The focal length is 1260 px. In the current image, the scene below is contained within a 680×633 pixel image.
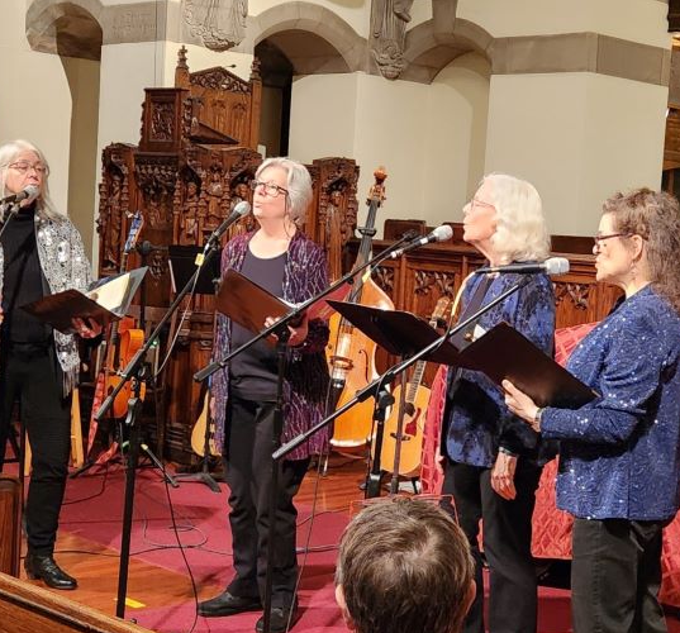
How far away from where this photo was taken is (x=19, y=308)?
4491mm

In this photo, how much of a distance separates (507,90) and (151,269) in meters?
4.45

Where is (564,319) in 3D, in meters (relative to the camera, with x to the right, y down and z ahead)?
(1.34, 0.02, 7.58)

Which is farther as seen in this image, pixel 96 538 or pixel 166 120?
pixel 166 120

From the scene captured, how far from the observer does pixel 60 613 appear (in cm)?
228

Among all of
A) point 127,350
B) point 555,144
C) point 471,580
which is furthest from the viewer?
point 555,144

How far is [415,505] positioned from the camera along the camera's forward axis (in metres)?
2.00

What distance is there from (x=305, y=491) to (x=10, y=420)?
2.72 m

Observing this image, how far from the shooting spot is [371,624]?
189 cm

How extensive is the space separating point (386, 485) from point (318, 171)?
2.22 m

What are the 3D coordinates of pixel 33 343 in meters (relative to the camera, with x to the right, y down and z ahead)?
(-1.12, 0.10, 4.61)

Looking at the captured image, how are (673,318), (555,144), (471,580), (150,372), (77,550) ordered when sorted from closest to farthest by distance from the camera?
(471,580), (673,318), (150,372), (77,550), (555,144)

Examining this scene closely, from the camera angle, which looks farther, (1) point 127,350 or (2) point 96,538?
(1) point 127,350

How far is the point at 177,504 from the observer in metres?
6.54

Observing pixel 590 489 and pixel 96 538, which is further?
pixel 96 538

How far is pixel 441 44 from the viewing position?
38.1 feet

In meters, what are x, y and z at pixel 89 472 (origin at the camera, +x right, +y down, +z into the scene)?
(-1.44, 0.90, 7.22)

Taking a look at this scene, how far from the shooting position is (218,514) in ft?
20.9

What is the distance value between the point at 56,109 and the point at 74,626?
9083 mm

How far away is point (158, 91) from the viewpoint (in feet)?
27.1

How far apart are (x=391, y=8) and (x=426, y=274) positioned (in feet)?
13.7

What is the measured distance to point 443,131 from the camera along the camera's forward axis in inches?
477

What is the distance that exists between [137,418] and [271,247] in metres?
0.96
